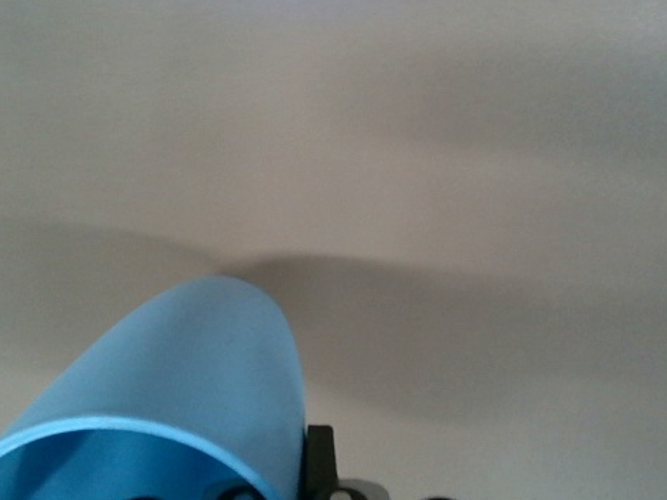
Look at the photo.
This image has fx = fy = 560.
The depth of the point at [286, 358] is 7.0 in.
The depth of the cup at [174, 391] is 4.8 in.
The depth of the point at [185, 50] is 7.5 in.
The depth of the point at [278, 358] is 6.7 in.
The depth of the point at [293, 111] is 7.8 in.
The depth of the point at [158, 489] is 6.8 in.
